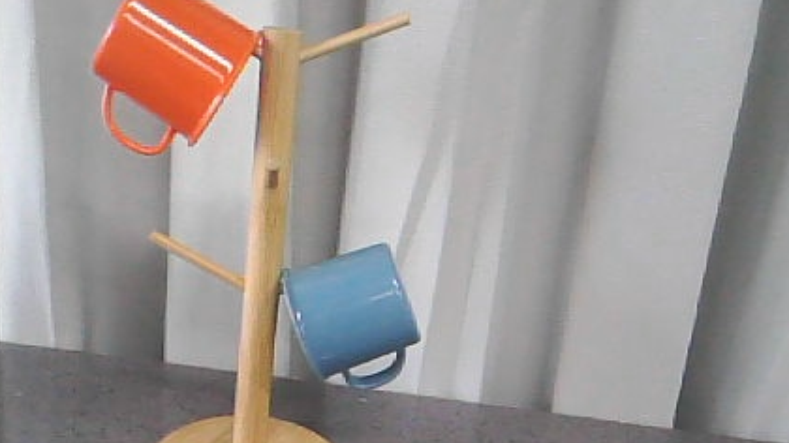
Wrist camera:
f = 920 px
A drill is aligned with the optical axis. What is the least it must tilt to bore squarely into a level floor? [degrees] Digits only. 72
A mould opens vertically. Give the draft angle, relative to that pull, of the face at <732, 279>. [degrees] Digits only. 2
